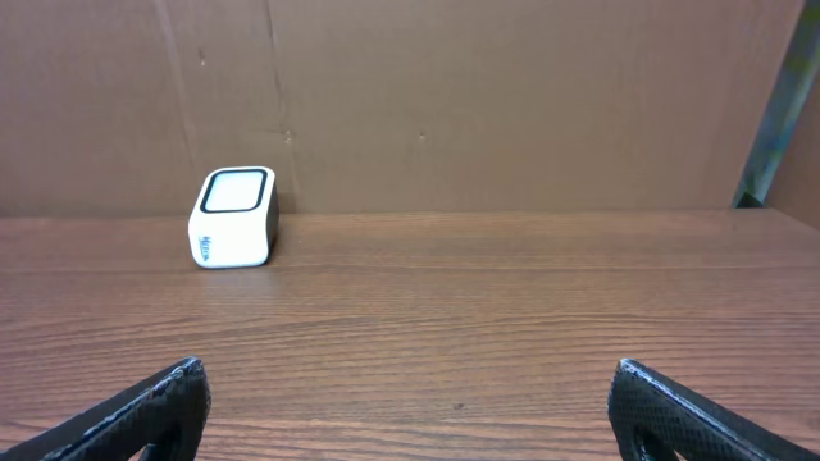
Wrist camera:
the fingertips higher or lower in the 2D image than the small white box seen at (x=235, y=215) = lower
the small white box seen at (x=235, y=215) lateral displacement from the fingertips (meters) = 0.20 to the left
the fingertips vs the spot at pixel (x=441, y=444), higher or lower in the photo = higher
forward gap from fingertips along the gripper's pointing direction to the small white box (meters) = 0.38
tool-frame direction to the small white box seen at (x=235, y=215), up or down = down
